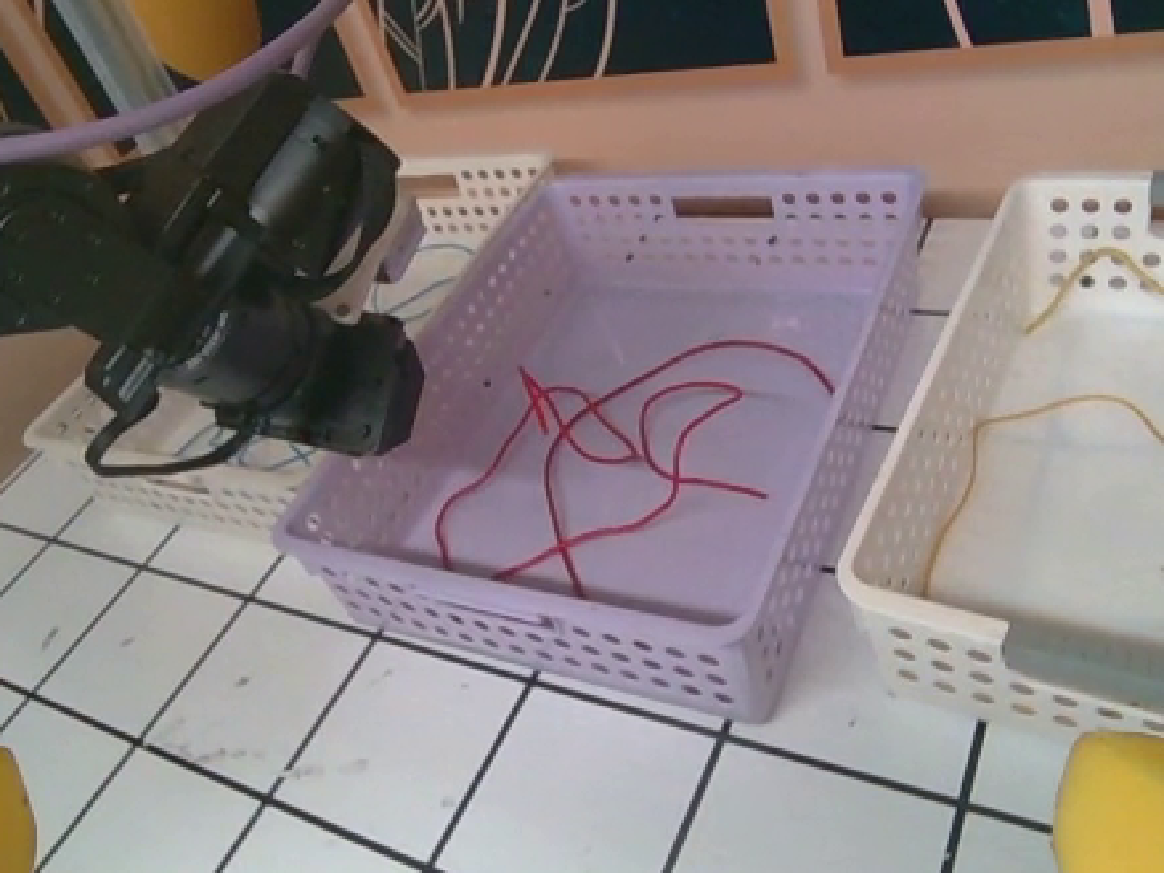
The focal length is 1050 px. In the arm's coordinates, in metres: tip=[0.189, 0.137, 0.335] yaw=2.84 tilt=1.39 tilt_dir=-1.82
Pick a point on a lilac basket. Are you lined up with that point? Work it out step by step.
Lilac basket: pixel (544, 598)
Going straight down, the gripper lands: below the picture
Error right in the picture ≈ -0.070 m
Error up in the picture ≈ 0.255 m
Picture right, in the arm's axes = (cos(yaw), sin(yaw)) = (cos(2.84), sin(2.84)) = (-0.955, 0.297)
Picture up, in the arm's axes = (-sin(yaw), cos(yaw)) = (-0.297, -0.955)
Move = error right * picture right + error up * picture up = -0.070 * (-0.955, 0.297) + 0.255 * (-0.297, -0.955) = (-0.009, -0.264) m
Goal = tip + move = (0.189, 0.137) + (-0.009, -0.264) = (0.180, -0.127) m
Length of the move = sqrt((-0.009)^2 + (-0.264)^2) = 0.264 m
Lined up (within 0.02 m)? 0.264 >= 0.02, so no
